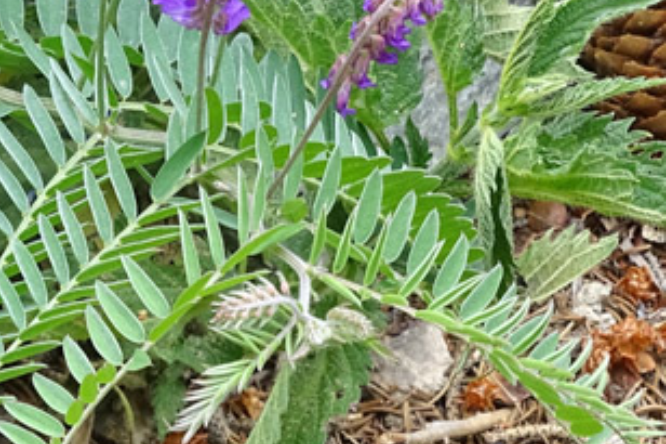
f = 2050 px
Q1. How far from the camera would you say the white stone at <414, 360> is? Reply in plain English.
A1. Its depth is about 0.756 metres.

Q2. Determine the physical width of the white stone at <414, 360>. Reply in plain English.
A2. That'd be about 0.026 metres.

